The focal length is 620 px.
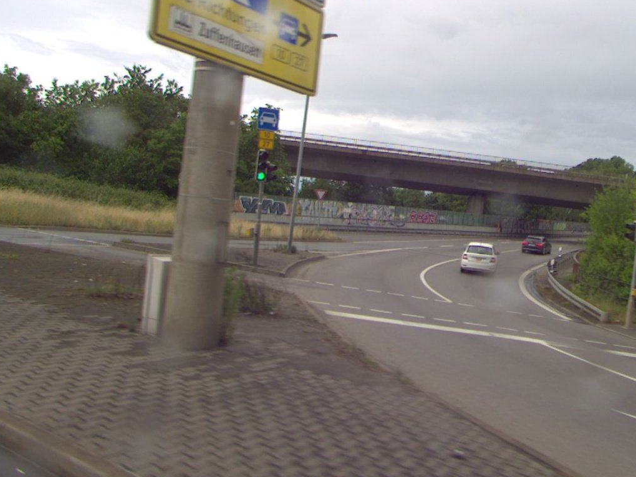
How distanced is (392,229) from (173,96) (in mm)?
23994

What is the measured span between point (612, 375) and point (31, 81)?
5055 centimetres

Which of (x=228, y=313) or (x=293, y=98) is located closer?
(x=228, y=313)

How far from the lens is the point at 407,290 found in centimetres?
1848

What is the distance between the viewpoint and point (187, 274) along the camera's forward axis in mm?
6582

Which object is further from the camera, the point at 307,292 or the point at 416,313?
the point at 307,292

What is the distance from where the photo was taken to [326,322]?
9458 mm

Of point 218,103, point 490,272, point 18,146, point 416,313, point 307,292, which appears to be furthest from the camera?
point 18,146

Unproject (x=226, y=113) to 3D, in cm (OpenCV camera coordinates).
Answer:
(-251, -337, 1762)

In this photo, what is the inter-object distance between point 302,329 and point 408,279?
14.0 metres

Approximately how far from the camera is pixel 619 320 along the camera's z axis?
58.0 feet

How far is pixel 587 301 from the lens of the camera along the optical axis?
21201mm

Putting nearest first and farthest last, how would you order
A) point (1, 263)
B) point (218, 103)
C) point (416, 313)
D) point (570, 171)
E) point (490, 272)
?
point (1, 263)
point (416, 313)
point (218, 103)
point (490, 272)
point (570, 171)

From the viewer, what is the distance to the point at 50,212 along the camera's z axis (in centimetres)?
2448

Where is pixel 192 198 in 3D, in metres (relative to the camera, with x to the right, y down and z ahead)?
(-1.27, -0.39, 6.58)

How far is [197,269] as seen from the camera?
656cm

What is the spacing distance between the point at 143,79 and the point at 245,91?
4300cm

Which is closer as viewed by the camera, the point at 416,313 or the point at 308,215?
the point at 416,313

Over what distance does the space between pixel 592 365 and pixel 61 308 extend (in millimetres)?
7860

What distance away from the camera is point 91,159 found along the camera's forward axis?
48.2m

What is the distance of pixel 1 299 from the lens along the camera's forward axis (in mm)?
8147

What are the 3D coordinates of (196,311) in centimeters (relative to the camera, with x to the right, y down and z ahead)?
(-124, 73, 657)

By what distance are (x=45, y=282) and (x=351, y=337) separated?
4.60 metres
